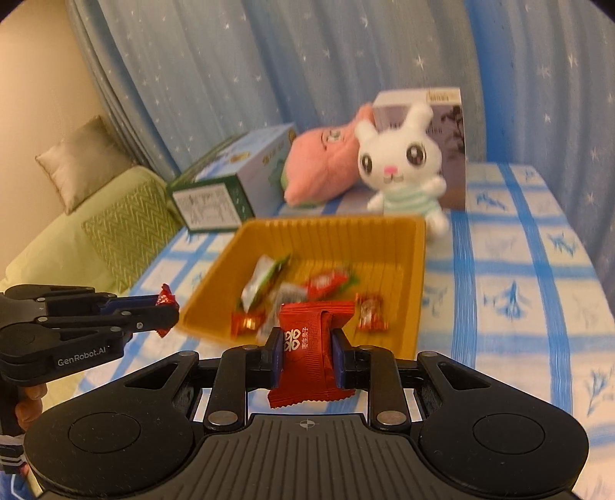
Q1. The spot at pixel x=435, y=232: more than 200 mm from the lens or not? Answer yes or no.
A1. Yes.

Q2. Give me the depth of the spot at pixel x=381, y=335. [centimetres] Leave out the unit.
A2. 30.7

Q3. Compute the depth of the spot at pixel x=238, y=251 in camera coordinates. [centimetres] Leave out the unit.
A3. 41.5

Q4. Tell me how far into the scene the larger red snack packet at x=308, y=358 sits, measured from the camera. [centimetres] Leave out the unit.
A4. 12.9

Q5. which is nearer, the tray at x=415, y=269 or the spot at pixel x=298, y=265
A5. tray at x=415, y=269

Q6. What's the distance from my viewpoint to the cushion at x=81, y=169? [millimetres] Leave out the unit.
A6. 1013

